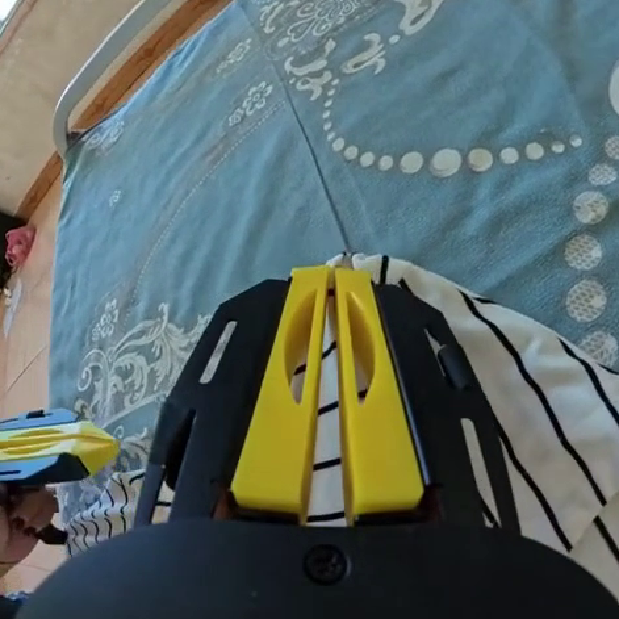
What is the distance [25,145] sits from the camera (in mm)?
2409

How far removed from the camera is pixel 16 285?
261.9 cm

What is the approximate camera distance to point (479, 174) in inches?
7.22

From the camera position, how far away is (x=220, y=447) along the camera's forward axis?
6.8 cm

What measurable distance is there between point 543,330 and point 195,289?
0.247 metres

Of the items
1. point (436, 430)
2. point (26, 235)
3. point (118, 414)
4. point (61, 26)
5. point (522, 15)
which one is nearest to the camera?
point (436, 430)

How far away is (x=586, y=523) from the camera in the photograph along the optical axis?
0.385ft

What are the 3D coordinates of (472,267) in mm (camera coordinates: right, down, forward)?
(84, -21, 176)

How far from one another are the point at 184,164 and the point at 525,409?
1.188ft

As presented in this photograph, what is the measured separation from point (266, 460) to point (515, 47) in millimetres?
274

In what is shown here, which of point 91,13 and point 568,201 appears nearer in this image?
point 568,201

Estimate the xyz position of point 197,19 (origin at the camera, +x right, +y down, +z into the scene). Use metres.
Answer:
(-0.819, -2.014, 2.011)

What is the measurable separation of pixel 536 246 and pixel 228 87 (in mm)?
349

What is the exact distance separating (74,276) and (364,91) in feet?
1.392

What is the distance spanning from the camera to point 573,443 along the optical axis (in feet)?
0.404

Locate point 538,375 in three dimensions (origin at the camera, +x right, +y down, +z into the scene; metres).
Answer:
(0.099, 0.030, 0.140)

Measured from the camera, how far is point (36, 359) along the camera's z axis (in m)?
1.933

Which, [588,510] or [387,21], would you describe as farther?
[387,21]

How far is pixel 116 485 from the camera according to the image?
0.271m

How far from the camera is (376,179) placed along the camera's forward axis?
221mm

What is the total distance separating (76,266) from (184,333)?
0.273 metres

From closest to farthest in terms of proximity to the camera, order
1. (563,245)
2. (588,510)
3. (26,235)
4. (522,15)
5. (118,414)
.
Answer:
(588,510) → (563,245) → (522,15) → (118,414) → (26,235)
